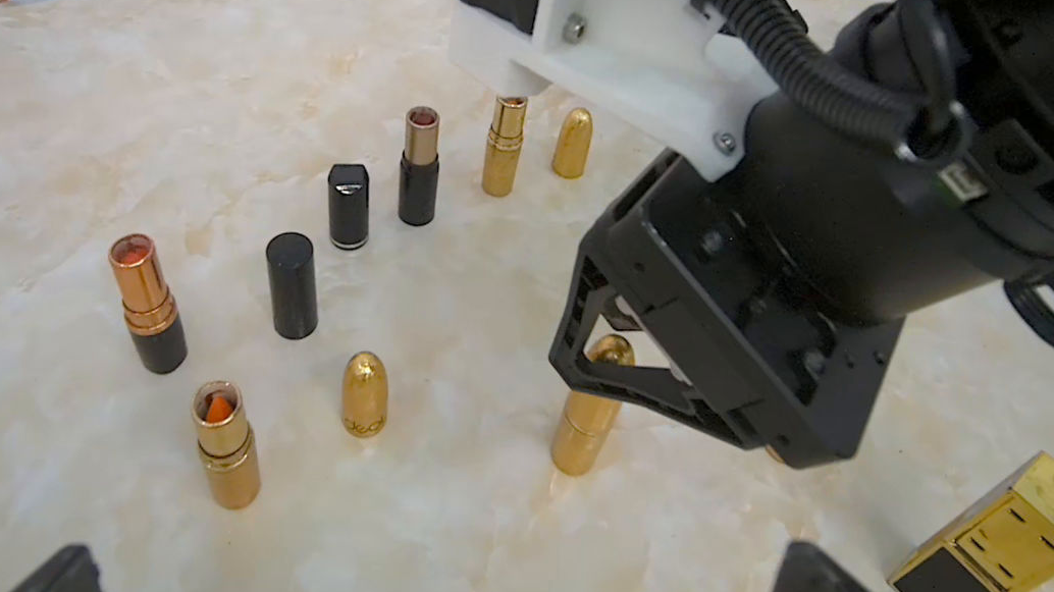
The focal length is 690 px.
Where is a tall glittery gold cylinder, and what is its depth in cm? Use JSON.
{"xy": [576, 439], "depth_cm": 26.6}
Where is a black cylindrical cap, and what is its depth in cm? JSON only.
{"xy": [291, 253], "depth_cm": 29.1}
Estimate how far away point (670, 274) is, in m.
0.145
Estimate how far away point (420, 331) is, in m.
0.325
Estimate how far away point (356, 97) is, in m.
0.444
